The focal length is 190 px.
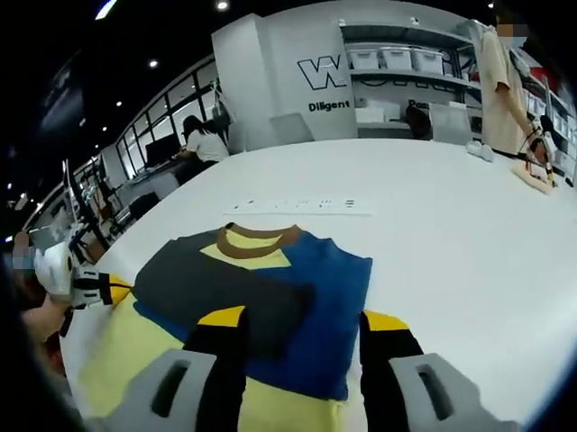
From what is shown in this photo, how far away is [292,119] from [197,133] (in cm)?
97.0

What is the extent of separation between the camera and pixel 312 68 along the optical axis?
1.757 m

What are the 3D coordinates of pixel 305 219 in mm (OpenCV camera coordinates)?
(10, -10, 300)

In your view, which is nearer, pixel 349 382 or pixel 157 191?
pixel 349 382

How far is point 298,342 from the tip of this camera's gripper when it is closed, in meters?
0.045

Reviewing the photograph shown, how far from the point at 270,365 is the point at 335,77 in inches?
101.43

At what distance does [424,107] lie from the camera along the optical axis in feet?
5.357

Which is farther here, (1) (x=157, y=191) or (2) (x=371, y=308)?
(1) (x=157, y=191)

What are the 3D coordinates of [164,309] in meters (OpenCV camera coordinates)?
(-0.172, 0.107, 0.180)

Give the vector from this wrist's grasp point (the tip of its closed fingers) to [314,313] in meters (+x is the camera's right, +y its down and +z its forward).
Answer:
(0.002, 0.024, 0.030)

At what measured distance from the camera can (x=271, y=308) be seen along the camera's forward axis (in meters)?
0.171

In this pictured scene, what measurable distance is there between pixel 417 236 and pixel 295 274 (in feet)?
0.547

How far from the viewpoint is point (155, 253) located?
1.002 feet

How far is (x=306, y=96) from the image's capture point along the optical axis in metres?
2.005

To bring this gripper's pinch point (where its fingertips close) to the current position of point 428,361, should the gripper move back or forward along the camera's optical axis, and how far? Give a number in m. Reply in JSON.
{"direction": "back", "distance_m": 0.080}

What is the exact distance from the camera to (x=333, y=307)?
15.9 centimetres

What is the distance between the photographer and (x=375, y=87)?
170.3cm

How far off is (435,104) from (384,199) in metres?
1.605

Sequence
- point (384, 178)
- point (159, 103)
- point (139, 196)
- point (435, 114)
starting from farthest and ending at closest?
point (159, 103) → point (139, 196) → point (435, 114) → point (384, 178)

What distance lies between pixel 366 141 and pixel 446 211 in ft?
1.833

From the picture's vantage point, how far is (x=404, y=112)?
168.8 centimetres

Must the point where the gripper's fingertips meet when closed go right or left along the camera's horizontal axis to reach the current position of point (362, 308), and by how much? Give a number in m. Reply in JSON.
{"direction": "right", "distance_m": 0.045}

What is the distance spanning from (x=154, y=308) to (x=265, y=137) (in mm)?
1812

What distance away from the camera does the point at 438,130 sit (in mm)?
1130

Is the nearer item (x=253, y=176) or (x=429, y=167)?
(x=429, y=167)

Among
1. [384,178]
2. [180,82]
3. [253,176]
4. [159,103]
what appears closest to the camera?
[384,178]

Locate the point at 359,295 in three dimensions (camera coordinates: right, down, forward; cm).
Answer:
(5.6, 6.5, 16.2)
